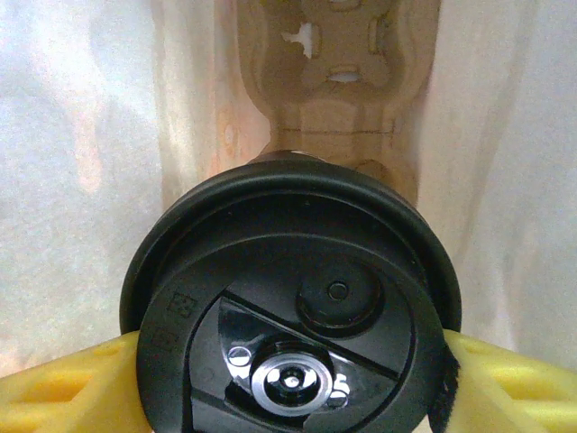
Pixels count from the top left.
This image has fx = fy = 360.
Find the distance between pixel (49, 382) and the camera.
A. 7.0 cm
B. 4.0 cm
A
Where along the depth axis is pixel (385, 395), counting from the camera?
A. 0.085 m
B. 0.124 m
A
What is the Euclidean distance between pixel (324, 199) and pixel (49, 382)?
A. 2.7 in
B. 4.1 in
A
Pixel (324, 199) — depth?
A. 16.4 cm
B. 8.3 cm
B
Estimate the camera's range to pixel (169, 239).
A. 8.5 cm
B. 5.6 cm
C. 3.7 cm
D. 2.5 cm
A
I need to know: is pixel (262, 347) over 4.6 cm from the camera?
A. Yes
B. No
A
